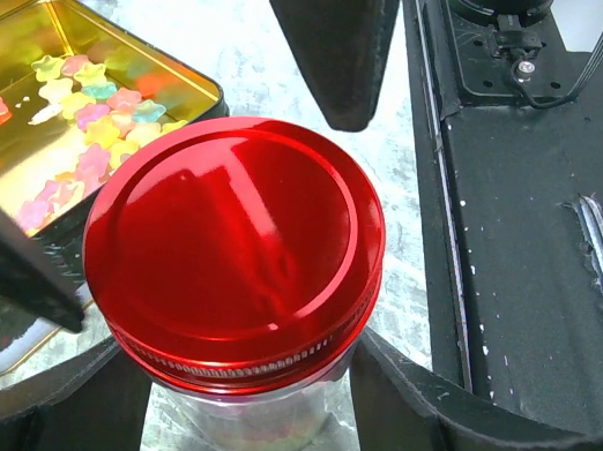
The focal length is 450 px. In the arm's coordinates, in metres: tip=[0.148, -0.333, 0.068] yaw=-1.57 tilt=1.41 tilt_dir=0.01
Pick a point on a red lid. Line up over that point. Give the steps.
Red lid: pixel (233, 237)
Spot straight below the gripper: (254, 333)
Offset right in the image: about 0.002 m
Offset up in the image: about -0.007 m (measured parallel to the ground, though from here the point appears above the landing spot)
Image right, in the arm's axes = (cos(yaw), sin(yaw)) = (cos(-1.57), sin(-1.57)) = (0.001, -1.000)
Image up, in the arm's axes = (-sin(yaw), cos(yaw)) = (1.000, 0.001)
Move = offset right * image right + offset up * image up = 0.002 * (0.001, -1.000) + (-0.007) * (1.000, 0.001) = (-0.007, -0.002) m
Target = tip + move = (0.148, -0.333) + (-0.007, -0.002) = (0.141, -0.335) m
Length of the move = sqrt((-0.007)^2 + (-0.002)^2) = 0.007 m
Lined up to begin with (within 0.02 m)? 0.007 < 0.02, so yes
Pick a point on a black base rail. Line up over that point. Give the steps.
Black base rail: pixel (528, 231)
Spot straight below the gripper: (254, 333)
Offset right in the image: about 0.133 m
Offset up in the image: about 0.080 m
Image right, in the arm's axes = (cos(yaw), sin(yaw)) = (cos(-1.57), sin(-1.57)) = (0.001, -1.000)
Image up, in the arm's axes = (-sin(yaw), cos(yaw)) = (1.000, 0.001)
Move = offset right * image right + offset up * image up = 0.133 * (0.001, -1.000) + 0.080 * (1.000, 0.001) = (0.080, -0.133) m
Target = tip + move = (0.148, -0.333) + (0.080, -0.133) = (0.228, -0.466) m
Length of the move = sqrt(0.080^2 + (-0.133)^2) = 0.155 m
Lined up to begin with (within 0.02 m)? 0.155 >= 0.02, so no
